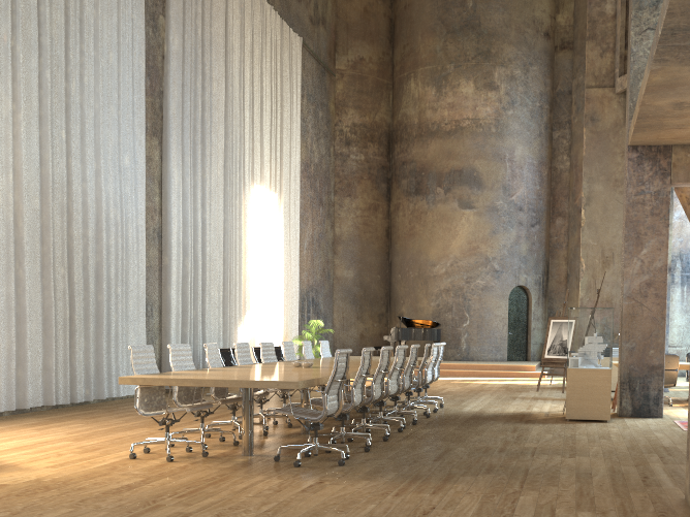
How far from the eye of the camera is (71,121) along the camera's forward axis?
1368cm

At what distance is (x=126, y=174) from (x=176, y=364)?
6745mm

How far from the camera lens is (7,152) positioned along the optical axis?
1219 cm

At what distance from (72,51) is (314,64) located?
13.1 m

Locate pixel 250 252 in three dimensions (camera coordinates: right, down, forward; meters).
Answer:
(-2.07, -0.11, 20.52)

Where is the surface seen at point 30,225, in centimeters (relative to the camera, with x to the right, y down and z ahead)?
(-417, -40, 1262)

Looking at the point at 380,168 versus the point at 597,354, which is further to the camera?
the point at 380,168

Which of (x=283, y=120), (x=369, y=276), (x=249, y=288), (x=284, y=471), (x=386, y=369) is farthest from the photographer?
(x=369, y=276)

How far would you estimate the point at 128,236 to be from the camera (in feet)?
49.7

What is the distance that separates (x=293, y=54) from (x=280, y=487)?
18.6m

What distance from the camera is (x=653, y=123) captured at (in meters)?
11.6

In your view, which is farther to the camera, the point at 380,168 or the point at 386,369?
the point at 380,168

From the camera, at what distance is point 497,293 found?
26.7 metres

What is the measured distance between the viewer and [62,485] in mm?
6762

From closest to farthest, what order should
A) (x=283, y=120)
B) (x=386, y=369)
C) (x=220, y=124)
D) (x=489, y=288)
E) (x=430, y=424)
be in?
(x=386, y=369) < (x=430, y=424) < (x=220, y=124) < (x=283, y=120) < (x=489, y=288)

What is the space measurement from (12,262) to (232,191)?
312 inches

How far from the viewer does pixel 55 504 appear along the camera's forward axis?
19.8ft

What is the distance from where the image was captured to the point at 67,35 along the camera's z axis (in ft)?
45.1

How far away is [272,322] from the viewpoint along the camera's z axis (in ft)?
71.6

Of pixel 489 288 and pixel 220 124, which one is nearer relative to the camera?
pixel 220 124

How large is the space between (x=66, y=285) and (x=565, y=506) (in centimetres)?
923

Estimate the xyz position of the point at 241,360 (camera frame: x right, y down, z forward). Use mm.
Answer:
(-1237, 1220, 10885)

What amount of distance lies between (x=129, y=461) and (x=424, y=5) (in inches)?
885
